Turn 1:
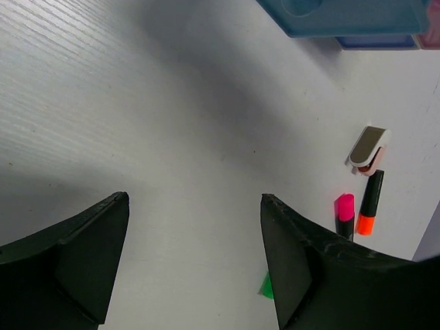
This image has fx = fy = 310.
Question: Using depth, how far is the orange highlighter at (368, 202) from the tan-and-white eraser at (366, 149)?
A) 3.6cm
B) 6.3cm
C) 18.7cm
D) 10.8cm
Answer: D)

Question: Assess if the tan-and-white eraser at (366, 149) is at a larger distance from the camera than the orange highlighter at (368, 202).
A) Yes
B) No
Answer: B)

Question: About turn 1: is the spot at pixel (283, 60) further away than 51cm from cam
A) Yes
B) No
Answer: B)

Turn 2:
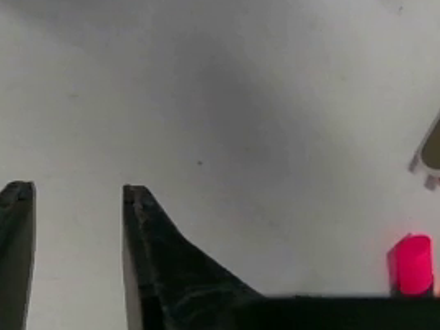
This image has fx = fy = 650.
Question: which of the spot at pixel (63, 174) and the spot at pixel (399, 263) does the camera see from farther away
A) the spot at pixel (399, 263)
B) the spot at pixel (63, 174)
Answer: A)

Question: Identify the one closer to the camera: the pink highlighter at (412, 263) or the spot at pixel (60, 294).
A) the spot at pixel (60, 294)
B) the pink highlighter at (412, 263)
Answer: A)

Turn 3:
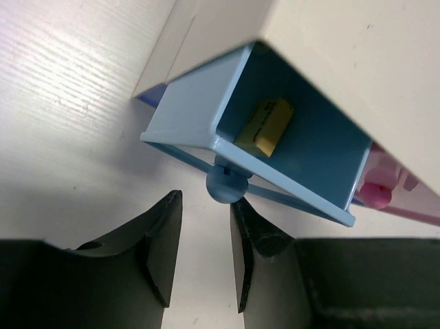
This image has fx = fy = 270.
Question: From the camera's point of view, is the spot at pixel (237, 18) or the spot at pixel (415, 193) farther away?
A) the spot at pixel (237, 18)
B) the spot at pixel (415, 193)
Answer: B)

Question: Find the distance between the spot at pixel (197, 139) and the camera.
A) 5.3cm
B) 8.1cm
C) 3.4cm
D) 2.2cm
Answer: B)

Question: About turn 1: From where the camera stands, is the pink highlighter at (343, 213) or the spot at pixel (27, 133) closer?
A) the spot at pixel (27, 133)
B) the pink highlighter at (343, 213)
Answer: A)

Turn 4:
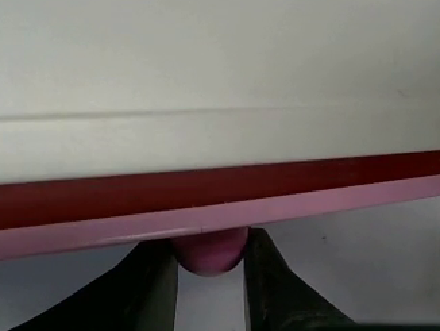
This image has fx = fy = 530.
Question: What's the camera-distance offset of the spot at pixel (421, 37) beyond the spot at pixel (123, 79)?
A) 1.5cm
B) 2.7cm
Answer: B)

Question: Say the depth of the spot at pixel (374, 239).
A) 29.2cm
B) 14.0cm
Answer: A)

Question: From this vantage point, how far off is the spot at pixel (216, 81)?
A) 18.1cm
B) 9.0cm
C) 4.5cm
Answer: B)

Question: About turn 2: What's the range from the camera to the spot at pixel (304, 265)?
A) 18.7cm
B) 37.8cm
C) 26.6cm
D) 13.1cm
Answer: B)

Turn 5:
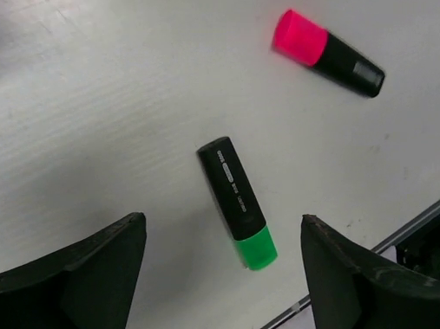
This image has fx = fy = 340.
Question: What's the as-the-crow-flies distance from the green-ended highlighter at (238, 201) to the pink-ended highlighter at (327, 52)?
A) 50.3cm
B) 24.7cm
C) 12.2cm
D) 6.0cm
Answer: C)

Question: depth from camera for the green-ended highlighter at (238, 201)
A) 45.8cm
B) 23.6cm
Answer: B)

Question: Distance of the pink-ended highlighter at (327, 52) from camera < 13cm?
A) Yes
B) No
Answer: B)

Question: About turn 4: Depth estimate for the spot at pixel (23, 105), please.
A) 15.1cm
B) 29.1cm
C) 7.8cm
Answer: C)

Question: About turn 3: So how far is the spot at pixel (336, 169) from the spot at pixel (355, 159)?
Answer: 0.9cm.

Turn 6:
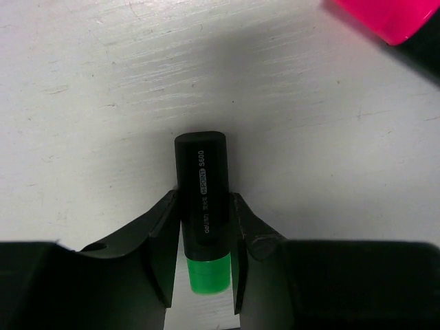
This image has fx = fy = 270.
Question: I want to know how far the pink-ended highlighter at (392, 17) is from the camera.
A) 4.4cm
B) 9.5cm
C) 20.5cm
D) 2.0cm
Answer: B)

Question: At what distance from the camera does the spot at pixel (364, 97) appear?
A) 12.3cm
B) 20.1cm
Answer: A)

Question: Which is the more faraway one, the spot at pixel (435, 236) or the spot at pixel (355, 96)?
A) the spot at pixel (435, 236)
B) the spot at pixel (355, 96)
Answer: A)

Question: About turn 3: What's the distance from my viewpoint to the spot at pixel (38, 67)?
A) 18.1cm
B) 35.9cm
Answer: A)

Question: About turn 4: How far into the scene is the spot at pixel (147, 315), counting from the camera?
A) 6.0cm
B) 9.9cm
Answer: B)

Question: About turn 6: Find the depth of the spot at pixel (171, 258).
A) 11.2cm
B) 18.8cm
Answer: A)

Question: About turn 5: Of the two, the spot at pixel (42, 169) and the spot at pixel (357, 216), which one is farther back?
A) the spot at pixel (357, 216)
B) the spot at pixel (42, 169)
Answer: A)

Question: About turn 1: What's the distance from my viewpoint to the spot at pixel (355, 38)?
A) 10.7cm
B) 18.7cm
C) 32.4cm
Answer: C)

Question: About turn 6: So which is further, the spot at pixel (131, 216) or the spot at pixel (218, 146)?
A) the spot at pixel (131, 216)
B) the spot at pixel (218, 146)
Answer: A)

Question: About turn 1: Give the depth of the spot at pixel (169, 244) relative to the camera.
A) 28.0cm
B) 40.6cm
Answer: A)

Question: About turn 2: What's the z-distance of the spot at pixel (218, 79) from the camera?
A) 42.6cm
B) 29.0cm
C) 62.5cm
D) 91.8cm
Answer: B)

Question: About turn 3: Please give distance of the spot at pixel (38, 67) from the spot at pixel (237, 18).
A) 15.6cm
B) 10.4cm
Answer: A)

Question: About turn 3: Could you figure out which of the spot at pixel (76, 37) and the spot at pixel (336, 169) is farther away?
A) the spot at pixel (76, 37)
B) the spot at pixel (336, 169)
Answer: A)

